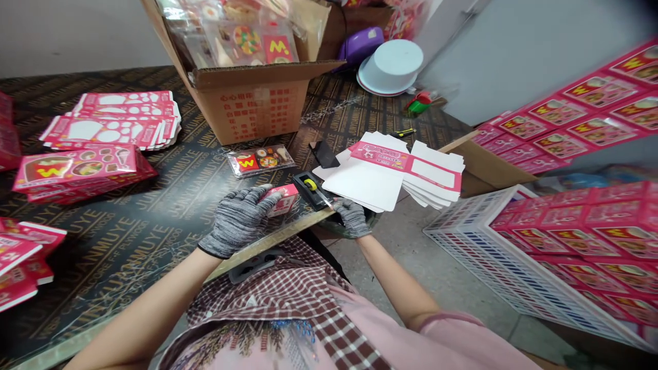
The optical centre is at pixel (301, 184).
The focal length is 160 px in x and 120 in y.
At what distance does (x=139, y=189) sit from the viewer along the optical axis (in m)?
0.450

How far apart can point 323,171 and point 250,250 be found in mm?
375

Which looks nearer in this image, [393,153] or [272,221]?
[272,221]

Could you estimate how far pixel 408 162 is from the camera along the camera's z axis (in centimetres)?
60.0

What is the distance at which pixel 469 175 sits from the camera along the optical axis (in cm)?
126.6

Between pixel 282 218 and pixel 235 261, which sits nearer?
pixel 235 261

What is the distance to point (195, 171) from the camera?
505 millimetres

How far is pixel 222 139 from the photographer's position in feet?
1.744

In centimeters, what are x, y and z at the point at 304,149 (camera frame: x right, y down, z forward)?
(1.0, -17.1, 60.9)

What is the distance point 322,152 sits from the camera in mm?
612

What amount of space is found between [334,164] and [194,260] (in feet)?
1.665

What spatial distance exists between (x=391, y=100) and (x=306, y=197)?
0.898m

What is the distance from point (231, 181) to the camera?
1.655 feet

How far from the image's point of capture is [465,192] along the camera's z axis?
1.354m

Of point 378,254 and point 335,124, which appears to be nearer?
point 378,254

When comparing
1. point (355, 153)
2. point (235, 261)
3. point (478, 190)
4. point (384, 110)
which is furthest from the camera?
point (478, 190)

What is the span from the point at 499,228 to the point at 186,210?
1.587 m

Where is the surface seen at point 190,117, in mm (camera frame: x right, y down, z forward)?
(-418, -334, 616)

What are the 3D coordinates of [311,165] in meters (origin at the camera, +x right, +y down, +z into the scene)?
(0.034, -0.087, 0.577)

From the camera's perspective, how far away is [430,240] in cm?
118.7

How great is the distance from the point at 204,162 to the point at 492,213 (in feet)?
4.894

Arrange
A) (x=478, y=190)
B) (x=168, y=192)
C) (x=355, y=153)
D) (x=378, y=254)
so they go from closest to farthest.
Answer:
(x=378, y=254), (x=168, y=192), (x=355, y=153), (x=478, y=190)

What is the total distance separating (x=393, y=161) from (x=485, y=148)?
101.6 centimetres
